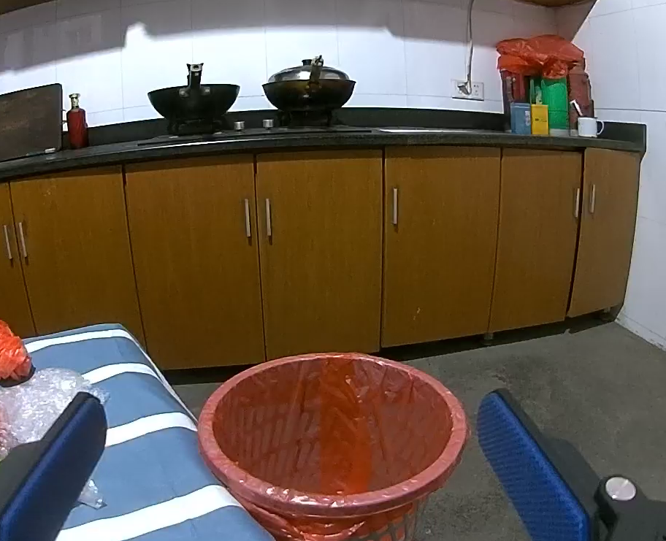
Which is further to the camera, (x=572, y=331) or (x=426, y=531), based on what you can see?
(x=572, y=331)

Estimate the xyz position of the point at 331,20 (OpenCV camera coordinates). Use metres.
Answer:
(0.013, -1.023, 1.640)

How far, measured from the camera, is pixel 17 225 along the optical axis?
1100 millimetres

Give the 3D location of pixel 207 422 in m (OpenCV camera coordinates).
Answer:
(-0.125, 0.154, 0.423)

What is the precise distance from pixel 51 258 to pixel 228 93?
29.81 inches

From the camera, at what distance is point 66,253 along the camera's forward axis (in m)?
1.160

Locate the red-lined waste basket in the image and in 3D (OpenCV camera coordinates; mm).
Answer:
(334, 453), at (6, 255, 592)

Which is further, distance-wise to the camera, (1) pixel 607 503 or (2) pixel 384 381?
(2) pixel 384 381

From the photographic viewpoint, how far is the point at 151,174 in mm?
1159

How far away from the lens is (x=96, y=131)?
1563mm

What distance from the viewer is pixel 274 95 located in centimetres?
141.8

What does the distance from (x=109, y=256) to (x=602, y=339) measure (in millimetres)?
1822

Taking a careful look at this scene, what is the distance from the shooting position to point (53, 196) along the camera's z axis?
3.628 ft

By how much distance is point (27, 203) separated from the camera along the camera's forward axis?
1.091m

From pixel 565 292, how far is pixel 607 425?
0.616 m

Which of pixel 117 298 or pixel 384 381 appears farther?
pixel 117 298

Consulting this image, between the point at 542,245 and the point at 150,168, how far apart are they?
1309 millimetres

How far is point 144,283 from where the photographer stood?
48.88 inches
